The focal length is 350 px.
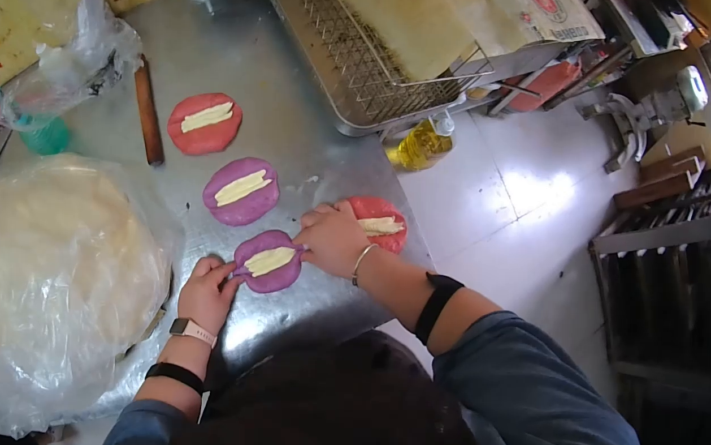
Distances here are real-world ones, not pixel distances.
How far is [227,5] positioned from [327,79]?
292mm

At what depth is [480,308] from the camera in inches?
14.26

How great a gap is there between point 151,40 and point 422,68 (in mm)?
555

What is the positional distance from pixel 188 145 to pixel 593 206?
2209mm

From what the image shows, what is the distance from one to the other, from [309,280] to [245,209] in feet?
0.486

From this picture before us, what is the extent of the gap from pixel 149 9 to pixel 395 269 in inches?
28.96

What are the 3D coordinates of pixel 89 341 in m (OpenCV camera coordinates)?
(-0.355, 0.170, 0.352)

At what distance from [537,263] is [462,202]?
526 mm

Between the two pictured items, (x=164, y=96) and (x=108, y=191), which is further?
(x=164, y=96)

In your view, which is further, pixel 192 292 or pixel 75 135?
pixel 75 135

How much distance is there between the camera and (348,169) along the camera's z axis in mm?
576

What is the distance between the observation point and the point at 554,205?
1706 millimetres

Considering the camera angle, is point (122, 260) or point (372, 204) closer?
point (122, 260)

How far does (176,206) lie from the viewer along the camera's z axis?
0.504m

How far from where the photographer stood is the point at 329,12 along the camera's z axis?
0.579 m

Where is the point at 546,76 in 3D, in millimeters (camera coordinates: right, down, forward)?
(844, -586, 1216)

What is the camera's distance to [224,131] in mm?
538

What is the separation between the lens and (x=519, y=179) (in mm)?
1656

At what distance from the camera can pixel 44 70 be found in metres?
0.403

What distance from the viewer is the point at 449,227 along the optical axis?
1.474 m

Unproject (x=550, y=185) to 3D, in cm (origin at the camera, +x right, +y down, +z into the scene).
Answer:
(112.5, -19.8, 174.5)
